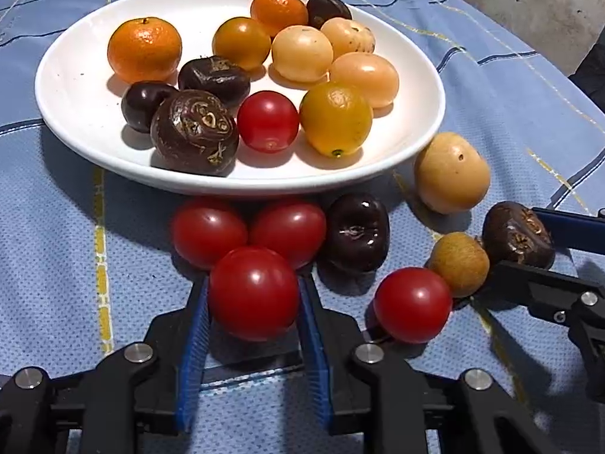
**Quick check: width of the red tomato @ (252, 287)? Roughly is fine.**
3cm

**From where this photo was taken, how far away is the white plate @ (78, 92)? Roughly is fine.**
20cm

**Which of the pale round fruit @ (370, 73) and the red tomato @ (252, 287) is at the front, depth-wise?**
the red tomato

